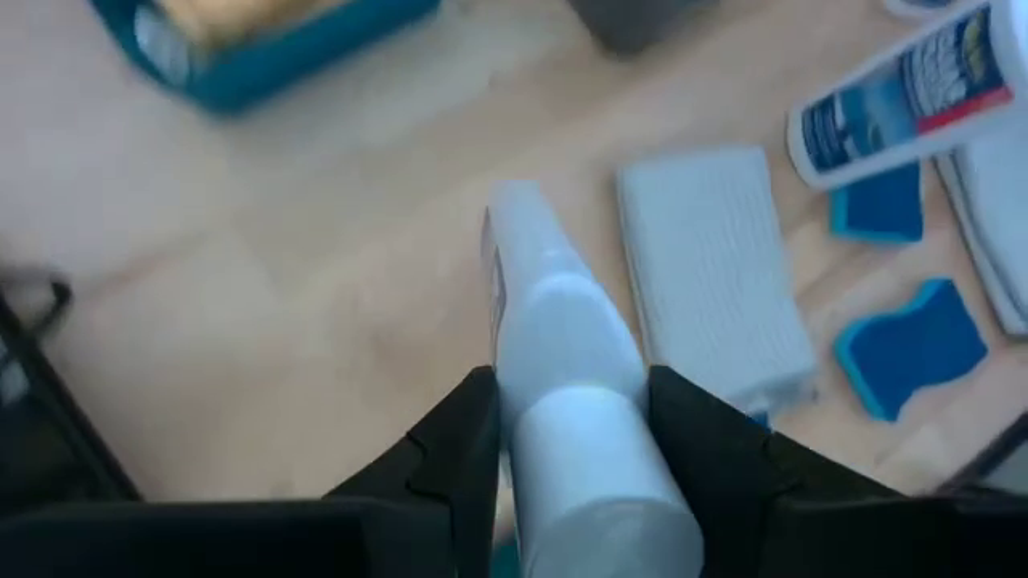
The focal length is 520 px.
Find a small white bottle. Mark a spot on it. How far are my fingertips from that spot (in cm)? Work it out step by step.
Where the fingertips would meet: pixel (566, 386), depth ≈ 11.0 cm
Small white bottle: pixel (937, 90), depth ≈ 27.4 cm
Forward = object depth - fingertip depth = 27.4 - 11.0 = 16.4 cm
Right of the fingertips ≈ 21.3 cm
Down from the fingertips ≈ -12.8 cm
Straight-line distance = √(forward² + right² + down²) = √(16.4² + 21.3² + (-12.8)²) = 29.8 cm
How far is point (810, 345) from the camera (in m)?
0.354
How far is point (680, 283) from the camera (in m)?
0.336
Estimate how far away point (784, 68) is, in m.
0.384
